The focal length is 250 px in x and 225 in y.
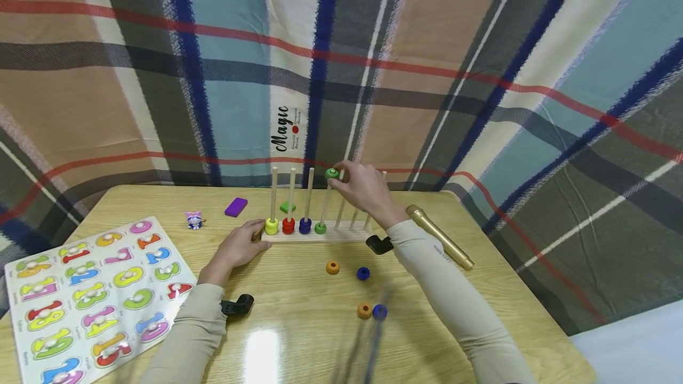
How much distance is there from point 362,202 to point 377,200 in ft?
0.082

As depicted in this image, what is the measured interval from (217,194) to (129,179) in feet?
0.769

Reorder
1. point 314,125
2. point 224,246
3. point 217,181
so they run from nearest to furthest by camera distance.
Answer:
point 224,246, point 314,125, point 217,181

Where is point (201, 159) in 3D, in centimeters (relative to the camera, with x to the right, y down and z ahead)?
(-37.1, -9.4, 64.1)

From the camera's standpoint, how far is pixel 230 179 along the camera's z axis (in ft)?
2.284

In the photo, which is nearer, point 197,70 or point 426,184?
point 197,70

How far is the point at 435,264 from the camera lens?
1.199ft

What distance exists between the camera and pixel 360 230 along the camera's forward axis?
0.654m

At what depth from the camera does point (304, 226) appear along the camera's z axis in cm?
60.3

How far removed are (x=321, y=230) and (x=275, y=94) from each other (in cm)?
36.7

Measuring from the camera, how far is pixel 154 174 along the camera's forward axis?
665mm

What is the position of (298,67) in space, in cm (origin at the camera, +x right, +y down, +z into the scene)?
(-10.1, -28.3, 51.7)

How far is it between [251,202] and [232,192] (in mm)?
64

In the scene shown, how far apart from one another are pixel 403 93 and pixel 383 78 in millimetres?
66

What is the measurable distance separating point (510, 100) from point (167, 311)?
83.7 centimetres

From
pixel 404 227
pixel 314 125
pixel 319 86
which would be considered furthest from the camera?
pixel 314 125

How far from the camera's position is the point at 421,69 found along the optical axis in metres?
0.557

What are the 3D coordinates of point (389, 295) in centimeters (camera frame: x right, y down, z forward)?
(8.4, 23.8, 52.7)

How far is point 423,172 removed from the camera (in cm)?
79.7

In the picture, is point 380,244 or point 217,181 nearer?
point 380,244

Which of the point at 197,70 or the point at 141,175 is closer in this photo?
the point at 197,70

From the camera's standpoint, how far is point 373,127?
2.104 ft

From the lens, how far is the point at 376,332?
0.467 metres
